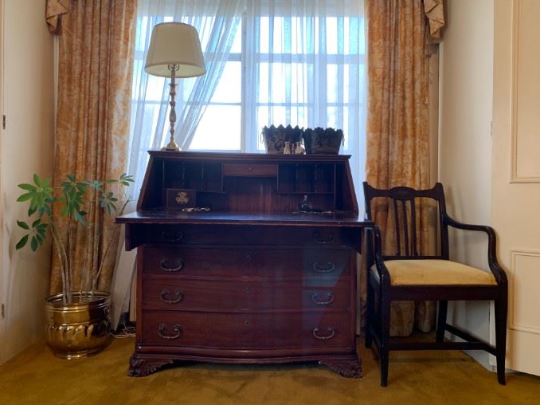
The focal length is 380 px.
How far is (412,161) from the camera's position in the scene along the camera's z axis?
2.28m

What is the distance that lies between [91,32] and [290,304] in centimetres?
195

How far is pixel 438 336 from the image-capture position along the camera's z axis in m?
2.10

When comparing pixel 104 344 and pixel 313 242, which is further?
pixel 104 344

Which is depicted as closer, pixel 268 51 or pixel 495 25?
pixel 495 25

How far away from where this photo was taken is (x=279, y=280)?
5.73 feet

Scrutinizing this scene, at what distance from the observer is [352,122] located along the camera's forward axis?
2.37 metres

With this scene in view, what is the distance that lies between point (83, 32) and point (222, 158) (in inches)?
47.2

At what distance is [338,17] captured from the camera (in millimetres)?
2337

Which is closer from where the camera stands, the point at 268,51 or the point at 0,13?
the point at 0,13

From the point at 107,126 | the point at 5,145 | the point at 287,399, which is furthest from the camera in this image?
the point at 107,126

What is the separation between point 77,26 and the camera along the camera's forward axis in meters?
2.26

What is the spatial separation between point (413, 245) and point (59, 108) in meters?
2.21

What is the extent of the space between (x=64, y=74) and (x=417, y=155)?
217 centimetres

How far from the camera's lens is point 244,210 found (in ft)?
7.00

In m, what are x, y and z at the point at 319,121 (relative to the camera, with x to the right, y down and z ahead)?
(0.31, -0.50, 2.33)

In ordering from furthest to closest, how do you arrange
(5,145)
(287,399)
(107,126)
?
(107,126)
(5,145)
(287,399)

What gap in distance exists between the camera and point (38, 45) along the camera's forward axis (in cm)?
218

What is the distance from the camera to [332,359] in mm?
1764

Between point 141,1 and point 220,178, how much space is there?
1.25m

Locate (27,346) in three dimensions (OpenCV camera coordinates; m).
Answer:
(-1.34, 0.79, 2.09)

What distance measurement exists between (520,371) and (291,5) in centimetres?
232

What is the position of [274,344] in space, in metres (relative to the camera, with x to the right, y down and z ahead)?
(0.02, 0.65, 1.75)
